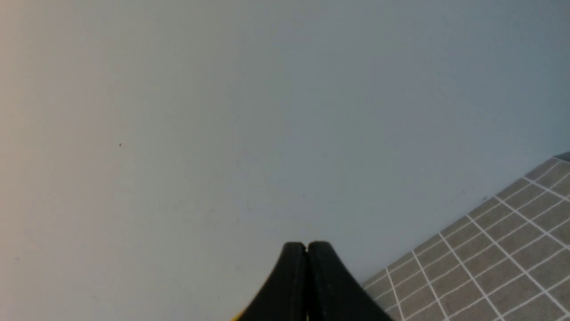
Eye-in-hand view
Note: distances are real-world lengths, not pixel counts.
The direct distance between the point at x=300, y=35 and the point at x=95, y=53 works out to 0.29 m.
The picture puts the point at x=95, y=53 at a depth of 0.58 m.
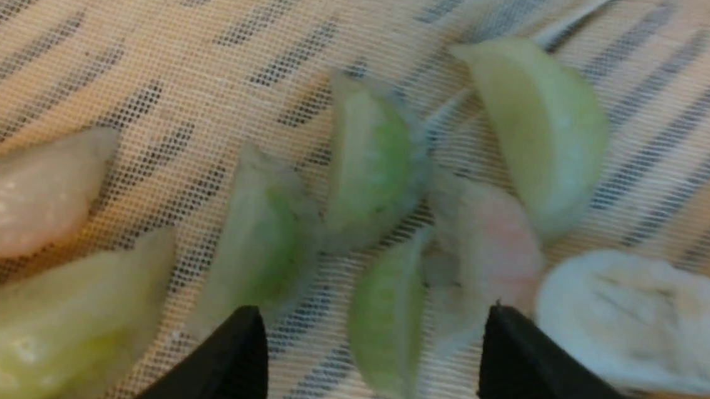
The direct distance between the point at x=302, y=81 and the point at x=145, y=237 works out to 0.06 m.
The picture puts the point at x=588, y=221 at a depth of 0.14 m.
